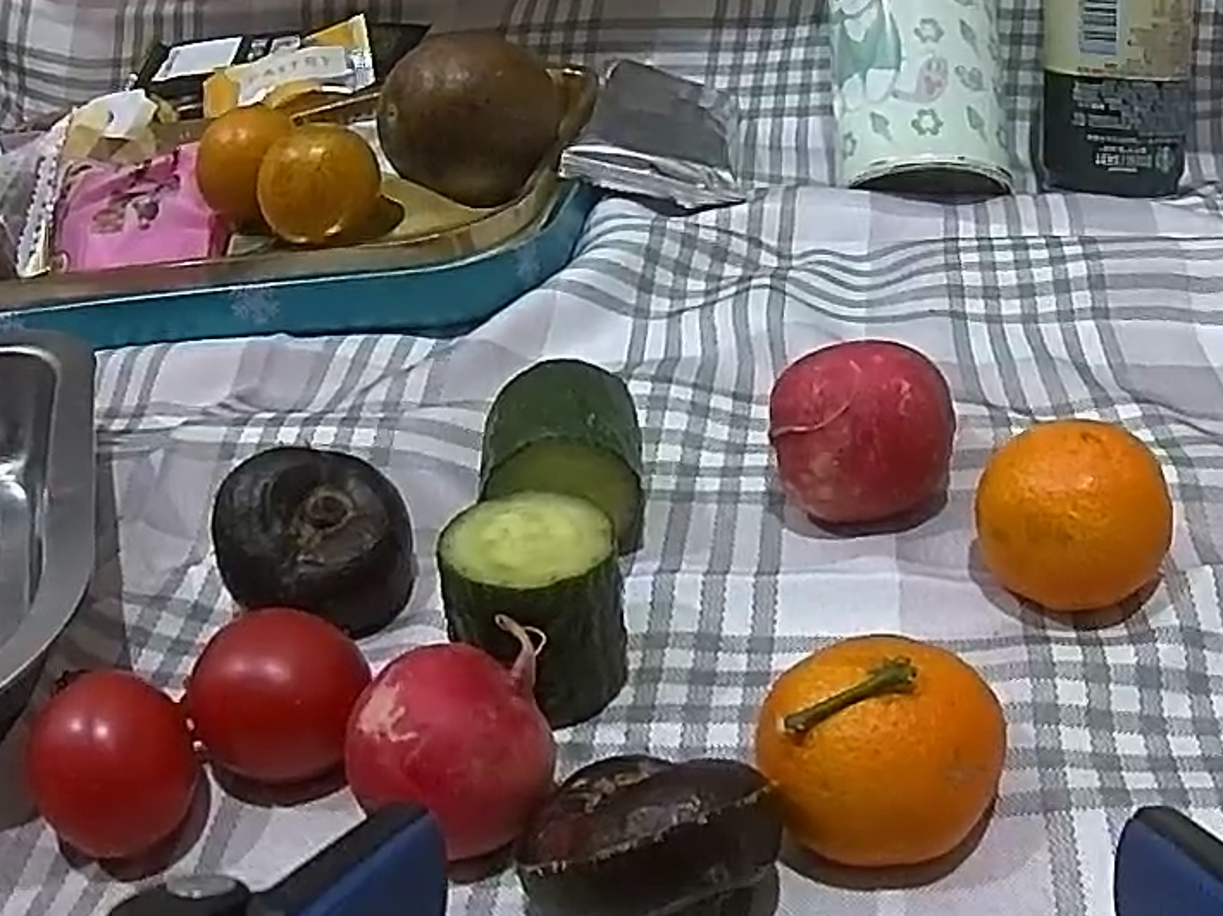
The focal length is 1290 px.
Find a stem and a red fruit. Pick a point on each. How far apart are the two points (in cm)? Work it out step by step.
Stem: at (889, 674), depth ≈ 20.4 cm
Red fruit: at (860, 417), depth ≈ 27.3 cm
Difference in the image plane ≈ 4.6 cm
Depth difference = 27.3 - 20.4 = 6.9 cm
Straight-line distance = √(difference in the image plane² + depth difference²) = √(4.6² + 6.9²) = 8.3 cm
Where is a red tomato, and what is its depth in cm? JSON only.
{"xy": [276, 682], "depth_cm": 21.9}
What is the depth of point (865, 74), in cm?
43.6
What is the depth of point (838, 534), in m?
0.289
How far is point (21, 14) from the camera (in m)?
0.509
